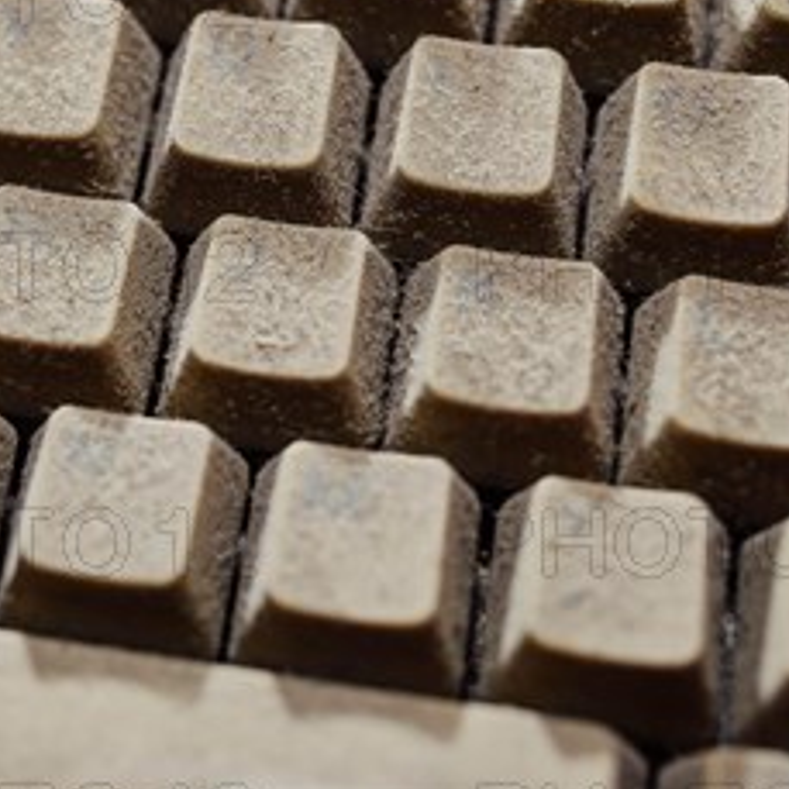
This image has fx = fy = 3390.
Prompt: For this image, determine the depth of the beige keycap located at (608, 608).
Response: The distance from the camera to the beige keycap located at (608, 608) is 9.1 inches.

Prompt: For this image, determine the depth of pixel (542, 246).
Response: The distance from the camera to pixel (542, 246) is 9.7 inches.

Prompt: For this image, determine the depth of pixel (232, 518).
Response: The distance from the camera to pixel (232, 518) is 9.5 inches.

Prompt: For this image, determine the depth of pixel (580, 291).
Response: The distance from the camera to pixel (580, 291) is 9.5 inches.

Prompt: For this image, determine the depth of pixel (63, 339).
Response: The distance from the camera to pixel (63, 339) is 9.6 inches.

